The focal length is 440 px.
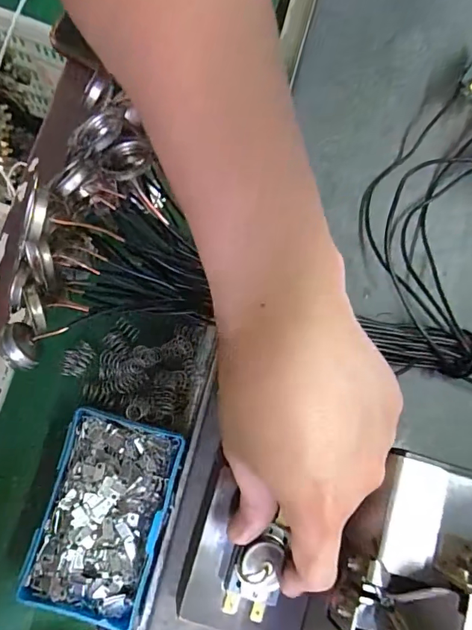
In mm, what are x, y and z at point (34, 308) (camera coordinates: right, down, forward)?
(-99, -2, 206)

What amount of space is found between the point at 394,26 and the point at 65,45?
0.242 meters

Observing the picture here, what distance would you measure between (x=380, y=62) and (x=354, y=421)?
287 mm

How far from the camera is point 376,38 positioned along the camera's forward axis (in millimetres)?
342

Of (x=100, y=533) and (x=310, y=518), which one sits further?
(x=100, y=533)

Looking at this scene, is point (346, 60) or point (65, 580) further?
point (346, 60)

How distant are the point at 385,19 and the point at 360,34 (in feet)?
0.072

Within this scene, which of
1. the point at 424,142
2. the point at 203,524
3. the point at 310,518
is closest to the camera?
the point at 310,518

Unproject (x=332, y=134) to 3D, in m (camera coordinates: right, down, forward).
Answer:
(0.066, -0.124, 0.318)

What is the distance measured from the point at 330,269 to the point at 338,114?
8.06 inches

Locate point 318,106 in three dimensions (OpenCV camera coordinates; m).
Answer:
(0.056, -0.145, 0.320)

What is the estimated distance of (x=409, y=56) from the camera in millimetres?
349

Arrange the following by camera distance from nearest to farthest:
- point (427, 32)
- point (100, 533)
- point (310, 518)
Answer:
point (310, 518) → point (100, 533) → point (427, 32)

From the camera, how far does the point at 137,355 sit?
0.279 meters

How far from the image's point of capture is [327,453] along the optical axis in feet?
0.541

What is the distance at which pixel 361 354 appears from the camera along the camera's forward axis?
17.5 cm

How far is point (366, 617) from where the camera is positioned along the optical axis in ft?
0.617

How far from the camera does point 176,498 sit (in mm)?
258

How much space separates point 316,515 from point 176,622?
13.3cm

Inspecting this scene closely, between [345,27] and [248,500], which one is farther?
[345,27]

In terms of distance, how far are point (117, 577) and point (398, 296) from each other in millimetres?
249

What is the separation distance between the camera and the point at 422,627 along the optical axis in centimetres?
19.3

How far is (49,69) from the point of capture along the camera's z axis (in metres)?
0.819
